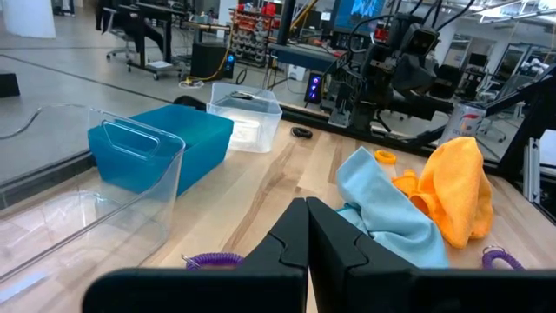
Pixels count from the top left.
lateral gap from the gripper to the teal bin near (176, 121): Left: 7.7 in
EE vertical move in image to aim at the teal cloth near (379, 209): Down
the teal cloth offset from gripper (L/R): Right: 4.2 in
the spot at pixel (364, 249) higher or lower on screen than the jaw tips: Lower
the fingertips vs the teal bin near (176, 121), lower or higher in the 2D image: Lower
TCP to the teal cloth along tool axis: 7.9 in
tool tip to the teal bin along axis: 15.5 in
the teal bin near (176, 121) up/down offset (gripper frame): Down: 2.0 in
